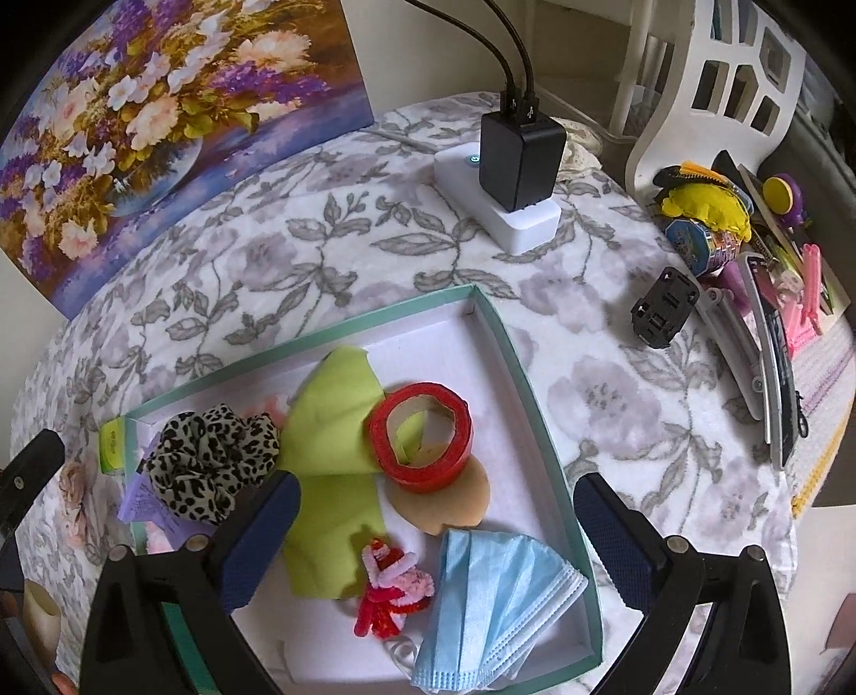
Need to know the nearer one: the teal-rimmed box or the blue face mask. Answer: The blue face mask, I think.
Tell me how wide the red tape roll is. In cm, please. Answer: Best guess: 5.0 cm.
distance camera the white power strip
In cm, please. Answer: It's 20.2 cm away.
